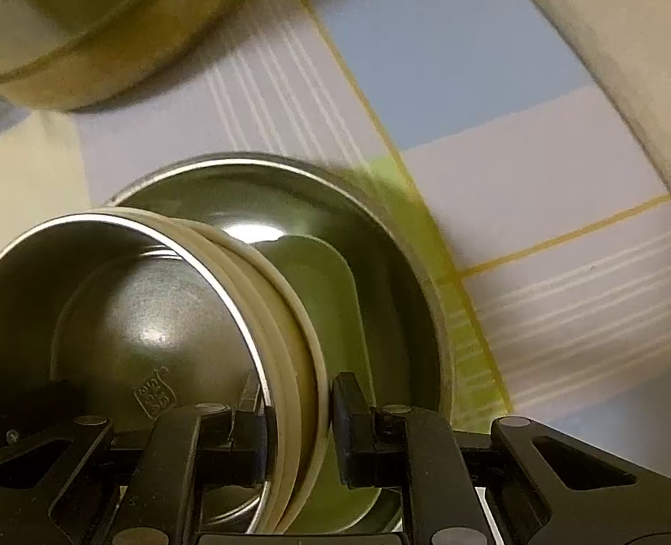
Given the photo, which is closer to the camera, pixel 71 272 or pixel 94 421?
pixel 94 421

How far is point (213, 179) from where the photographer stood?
0.25m

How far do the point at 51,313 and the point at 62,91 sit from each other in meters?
0.19

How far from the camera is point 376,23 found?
0.982 ft

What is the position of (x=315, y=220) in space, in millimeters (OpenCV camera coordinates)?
(-9, -23, 244)

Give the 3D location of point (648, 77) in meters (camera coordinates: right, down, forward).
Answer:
(0.155, -0.093, 0.222)

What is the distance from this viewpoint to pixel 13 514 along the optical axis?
2.19 inches

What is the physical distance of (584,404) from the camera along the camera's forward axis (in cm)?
22.2

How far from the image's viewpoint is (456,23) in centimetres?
28.7

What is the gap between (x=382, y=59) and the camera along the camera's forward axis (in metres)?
0.29

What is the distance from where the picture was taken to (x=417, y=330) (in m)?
0.22

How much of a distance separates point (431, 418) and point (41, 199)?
32.1cm

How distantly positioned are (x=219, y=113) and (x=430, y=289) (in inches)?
6.78

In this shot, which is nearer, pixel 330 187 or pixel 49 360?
pixel 49 360

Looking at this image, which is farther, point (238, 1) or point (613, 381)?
point (238, 1)

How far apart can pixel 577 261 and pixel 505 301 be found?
1.59 inches

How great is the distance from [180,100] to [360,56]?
11.4cm

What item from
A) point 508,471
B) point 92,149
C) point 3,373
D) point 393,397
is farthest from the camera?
point 92,149

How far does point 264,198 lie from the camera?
0.25 meters

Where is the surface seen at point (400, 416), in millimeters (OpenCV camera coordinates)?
(12, 27, 100)

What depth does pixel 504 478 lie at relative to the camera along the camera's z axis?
8.3 centimetres

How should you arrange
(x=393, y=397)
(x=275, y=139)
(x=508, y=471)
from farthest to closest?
(x=275, y=139) > (x=393, y=397) > (x=508, y=471)

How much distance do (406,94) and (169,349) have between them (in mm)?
192
